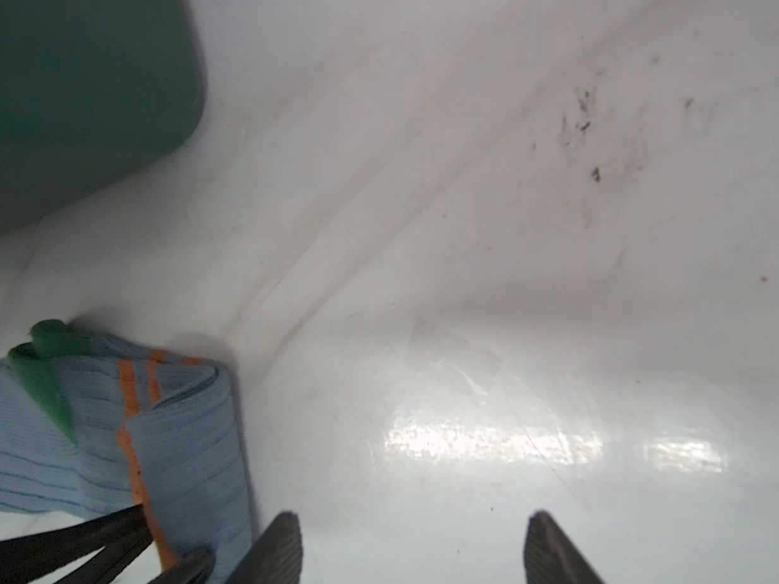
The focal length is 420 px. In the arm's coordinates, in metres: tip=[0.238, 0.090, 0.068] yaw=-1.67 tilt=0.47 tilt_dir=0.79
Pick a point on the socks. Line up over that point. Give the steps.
Socks: pixel (90, 423)
Where the gripper would land: (466, 422)
Gap right in the image ≈ -0.176 m
Gap up in the image ≈ -0.023 m
Image right, in the arm's axes = (cos(yaw), sin(yaw)) = (cos(-1.67), sin(-1.67)) = (-0.099, -0.995)
Image up, in the arm's axes = (-sin(yaw), cos(yaw)) = (0.995, -0.099)
Move = gap right * image right + gap up * image up = -0.176 * (-0.099, -0.995) + (-0.023) * (0.995, -0.099) = (-0.005, 0.177) m
Goal = tip + move = (0.238, 0.090) + (-0.005, 0.177) = (0.233, 0.267) m
Length of the move = sqrt((-0.005)^2 + 0.177^2) = 0.177 m
Already lined up (within 0.02 m)? 0.177 >= 0.02, so no
